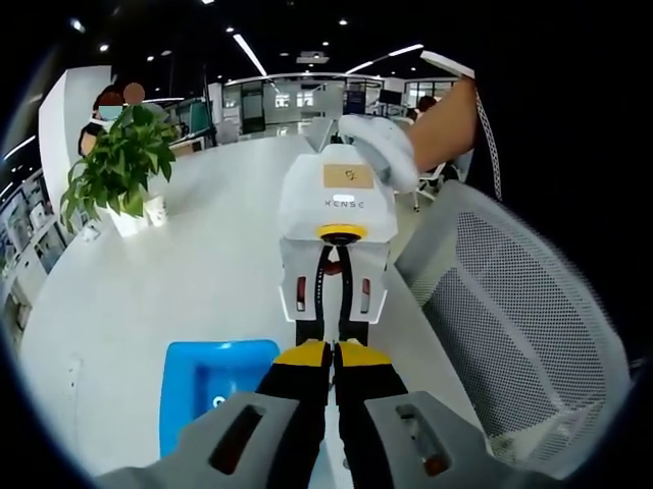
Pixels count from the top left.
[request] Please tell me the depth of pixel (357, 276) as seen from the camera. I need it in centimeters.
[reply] 16.3 centimeters
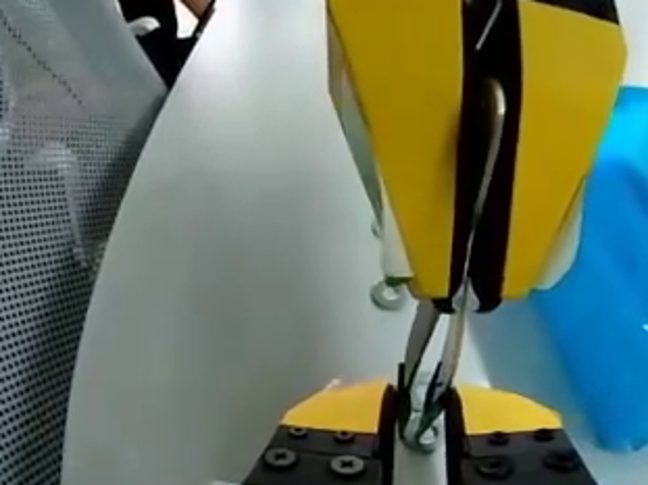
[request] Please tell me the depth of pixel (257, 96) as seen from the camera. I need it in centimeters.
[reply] 29.7 centimeters
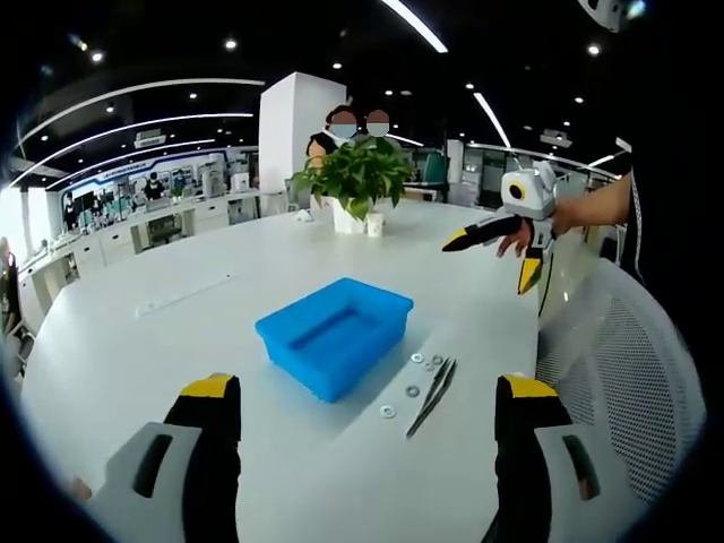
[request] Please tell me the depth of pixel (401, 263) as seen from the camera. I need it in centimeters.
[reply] 56.6 centimeters
